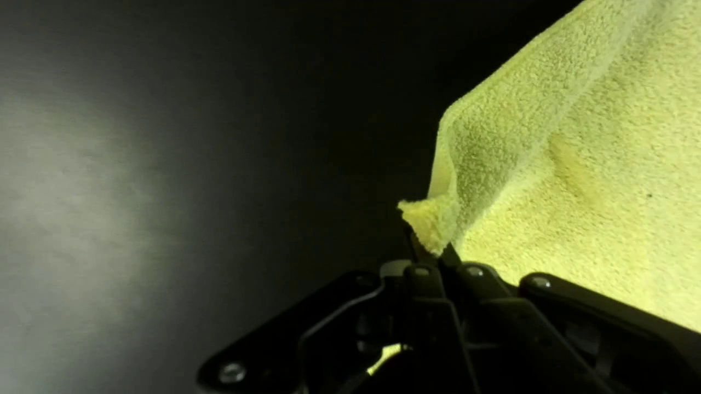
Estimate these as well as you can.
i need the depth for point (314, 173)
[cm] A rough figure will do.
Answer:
25cm
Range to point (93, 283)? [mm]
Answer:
253mm
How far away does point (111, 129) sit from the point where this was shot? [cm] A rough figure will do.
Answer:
22cm
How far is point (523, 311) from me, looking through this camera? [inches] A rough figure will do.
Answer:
4in
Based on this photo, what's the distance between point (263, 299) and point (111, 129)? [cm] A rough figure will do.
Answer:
14cm
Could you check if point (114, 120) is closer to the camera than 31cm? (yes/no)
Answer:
yes
